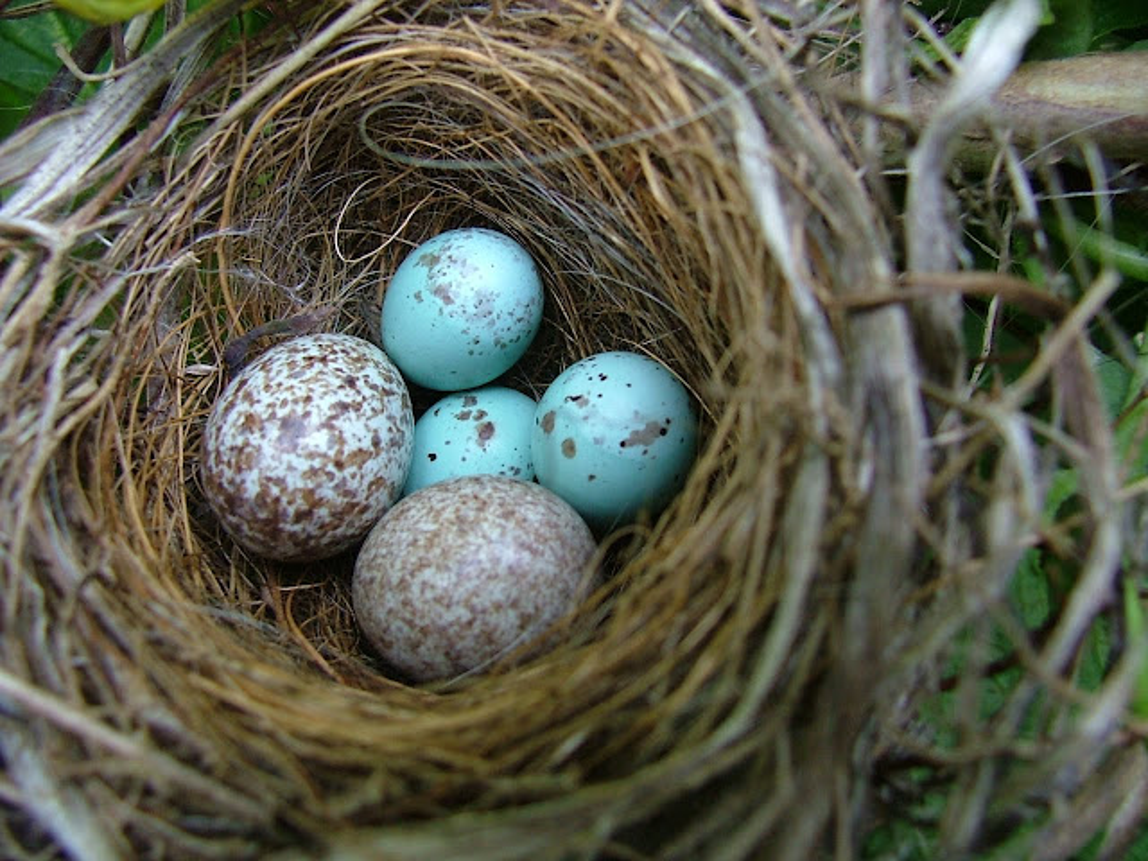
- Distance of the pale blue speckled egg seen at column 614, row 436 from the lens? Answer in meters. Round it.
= 0.12
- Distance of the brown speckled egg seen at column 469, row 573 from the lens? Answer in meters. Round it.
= 0.11
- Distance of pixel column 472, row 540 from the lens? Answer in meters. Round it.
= 0.11
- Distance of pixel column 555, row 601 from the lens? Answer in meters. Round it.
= 0.11
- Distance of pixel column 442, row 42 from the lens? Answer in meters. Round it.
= 0.12
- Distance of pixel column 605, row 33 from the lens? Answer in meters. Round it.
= 0.11
